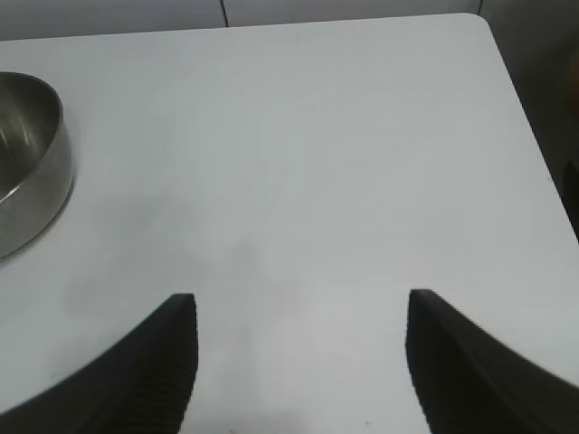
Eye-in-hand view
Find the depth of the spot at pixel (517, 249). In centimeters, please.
40.4 cm
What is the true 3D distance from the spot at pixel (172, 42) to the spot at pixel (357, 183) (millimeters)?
350 mm
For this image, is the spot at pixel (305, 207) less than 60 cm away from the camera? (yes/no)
yes
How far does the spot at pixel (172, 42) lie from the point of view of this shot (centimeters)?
63.4 cm
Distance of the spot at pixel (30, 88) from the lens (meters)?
0.460 m
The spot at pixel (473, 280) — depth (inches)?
15.2 in
